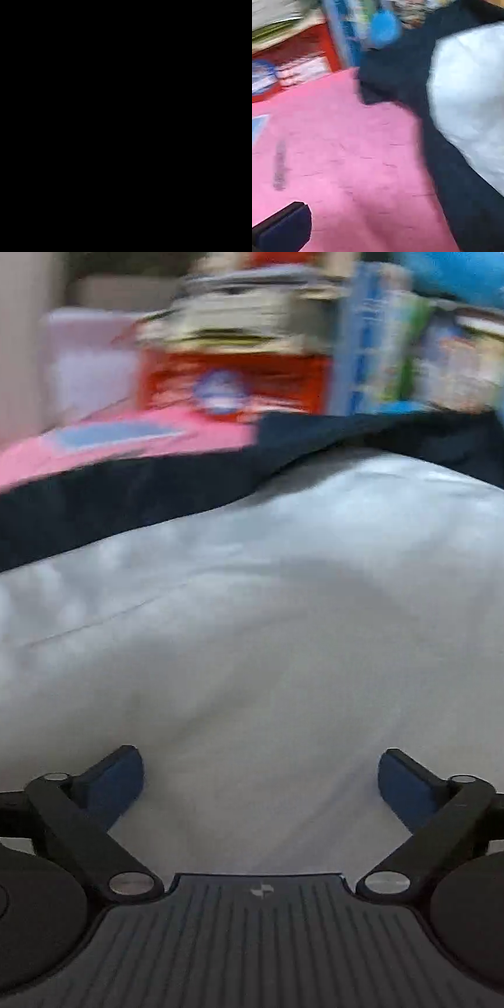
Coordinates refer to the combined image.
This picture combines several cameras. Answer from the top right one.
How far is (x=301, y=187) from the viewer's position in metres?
0.44

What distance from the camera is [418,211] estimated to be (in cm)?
35.3

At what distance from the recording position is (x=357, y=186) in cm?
41.3

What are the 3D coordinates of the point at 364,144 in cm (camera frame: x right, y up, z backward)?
(-1.9, -2.5, -48.1)

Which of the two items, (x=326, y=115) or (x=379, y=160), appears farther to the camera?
(x=326, y=115)

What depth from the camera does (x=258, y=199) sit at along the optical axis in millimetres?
446

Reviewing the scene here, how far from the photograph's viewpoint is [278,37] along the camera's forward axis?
23.29 inches

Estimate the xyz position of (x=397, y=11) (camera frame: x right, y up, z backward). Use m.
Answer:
(0.037, 0.246, -0.723)

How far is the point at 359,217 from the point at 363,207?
0.01 m

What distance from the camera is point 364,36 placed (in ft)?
2.32

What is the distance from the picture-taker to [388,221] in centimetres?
35.3

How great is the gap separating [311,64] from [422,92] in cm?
30.5

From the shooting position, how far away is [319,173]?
1.494 feet

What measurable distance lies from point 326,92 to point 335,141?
172 mm

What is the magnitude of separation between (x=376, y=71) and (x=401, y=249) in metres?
0.32

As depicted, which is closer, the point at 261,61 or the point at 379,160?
the point at 379,160
